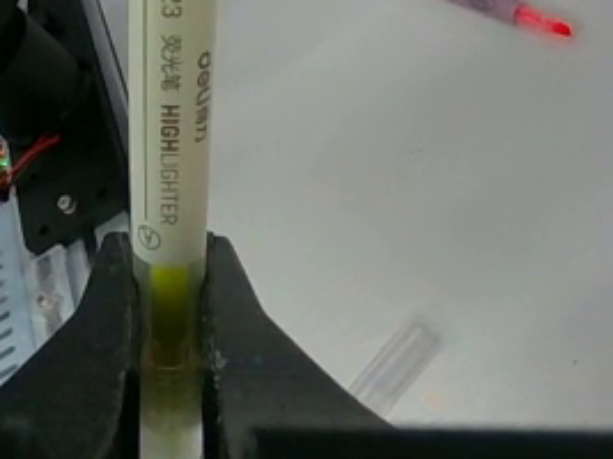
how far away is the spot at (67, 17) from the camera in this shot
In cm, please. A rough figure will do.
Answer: 56 cm
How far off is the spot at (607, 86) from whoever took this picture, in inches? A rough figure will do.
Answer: 15 in
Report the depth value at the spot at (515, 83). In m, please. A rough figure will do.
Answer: 0.40 m
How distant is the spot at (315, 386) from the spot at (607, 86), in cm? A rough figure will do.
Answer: 33 cm
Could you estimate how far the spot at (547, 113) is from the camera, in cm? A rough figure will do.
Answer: 39 cm
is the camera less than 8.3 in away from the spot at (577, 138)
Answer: Nope
